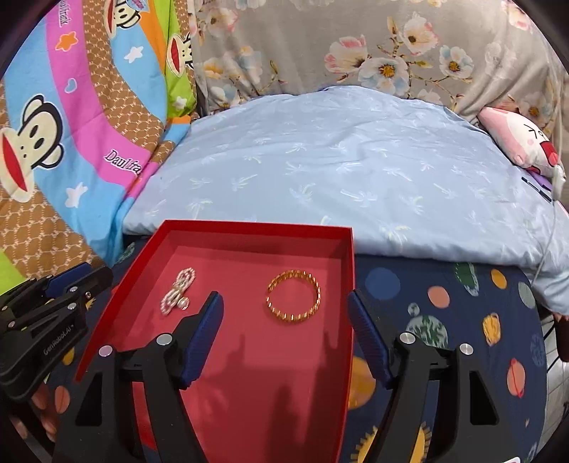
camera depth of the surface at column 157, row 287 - 24.4 cm
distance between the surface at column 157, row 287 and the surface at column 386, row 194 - 33.2 cm
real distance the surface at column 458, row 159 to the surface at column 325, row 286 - 47.4 cm
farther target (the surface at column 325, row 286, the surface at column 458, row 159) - the surface at column 458, row 159
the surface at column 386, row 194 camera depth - 28.2 cm
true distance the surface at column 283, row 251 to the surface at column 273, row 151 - 24.4 cm
